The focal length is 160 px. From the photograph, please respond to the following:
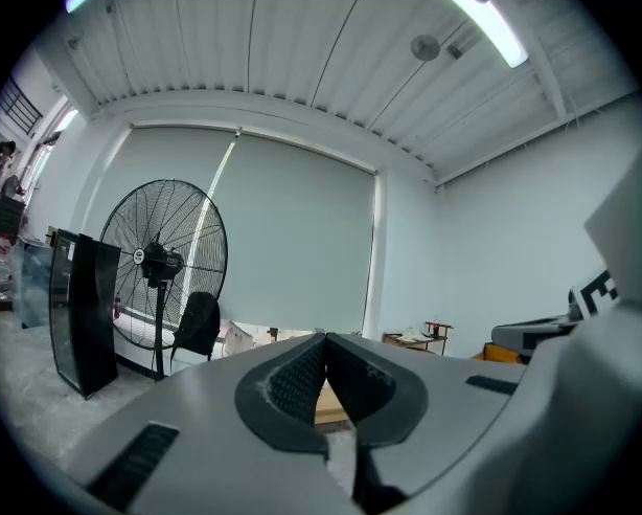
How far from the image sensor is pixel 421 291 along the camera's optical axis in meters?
1.596

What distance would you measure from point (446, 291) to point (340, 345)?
2.285 metres

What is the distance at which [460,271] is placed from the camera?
5.098ft

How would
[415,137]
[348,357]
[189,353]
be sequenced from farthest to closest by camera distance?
[415,137], [189,353], [348,357]

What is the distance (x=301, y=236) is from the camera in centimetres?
147.0

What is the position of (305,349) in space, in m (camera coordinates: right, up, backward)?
(-0.009, -0.052, -0.082)

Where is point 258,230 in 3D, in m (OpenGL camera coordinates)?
(-0.558, 0.240, -1.355)

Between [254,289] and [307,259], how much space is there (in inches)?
21.57

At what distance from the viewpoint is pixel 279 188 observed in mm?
1453

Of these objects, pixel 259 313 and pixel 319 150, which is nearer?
pixel 259 313

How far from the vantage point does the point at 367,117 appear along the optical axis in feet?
4.612

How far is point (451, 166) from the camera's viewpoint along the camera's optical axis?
5.448ft

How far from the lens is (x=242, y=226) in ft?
4.304

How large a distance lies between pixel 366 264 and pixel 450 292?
1.195 metres

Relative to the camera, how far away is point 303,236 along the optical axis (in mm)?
1476

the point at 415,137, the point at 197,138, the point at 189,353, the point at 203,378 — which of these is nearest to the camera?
the point at 203,378

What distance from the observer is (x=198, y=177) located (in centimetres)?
120.2

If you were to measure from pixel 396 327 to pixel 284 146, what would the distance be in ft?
7.454

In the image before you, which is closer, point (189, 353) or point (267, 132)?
point (189, 353)

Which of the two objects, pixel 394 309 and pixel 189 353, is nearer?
pixel 189 353

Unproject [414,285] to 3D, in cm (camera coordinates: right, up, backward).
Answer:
(102.9, -30.5, -156.9)

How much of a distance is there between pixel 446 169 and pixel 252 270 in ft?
9.196

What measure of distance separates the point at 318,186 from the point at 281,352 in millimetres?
1706
